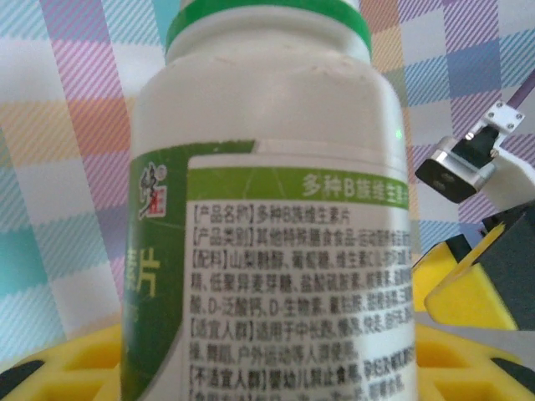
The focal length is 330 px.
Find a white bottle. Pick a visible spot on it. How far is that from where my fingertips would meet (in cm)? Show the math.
Where the fingertips would meet: pixel (265, 325), depth: about 9.3 cm
White bottle: pixel (268, 292), depth: about 4.4 cm
Forward = object depth - fingertip depth = 4.4 - 9.3 = -4.9 cm
Right of the fingertips: about 0.0 cm
Down from the fingertips: about -2.3 cm
Distance = sqrt(forward^2 + right^2 + down^2) = sqrt((-4.9)^2 + 0.0^2 + (-2.3)^2) = 5.4 cm
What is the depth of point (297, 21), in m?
0.056
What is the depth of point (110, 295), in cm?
54.7
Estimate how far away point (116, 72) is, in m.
0.541
